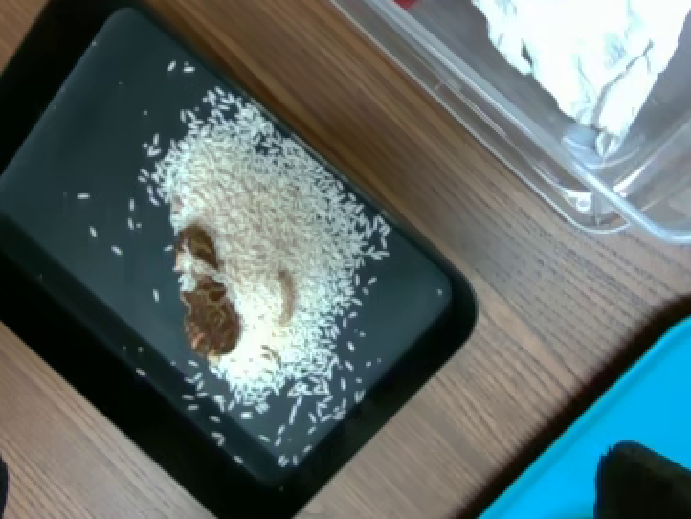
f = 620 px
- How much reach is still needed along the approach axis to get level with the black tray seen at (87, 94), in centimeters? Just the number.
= 28.5
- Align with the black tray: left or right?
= left
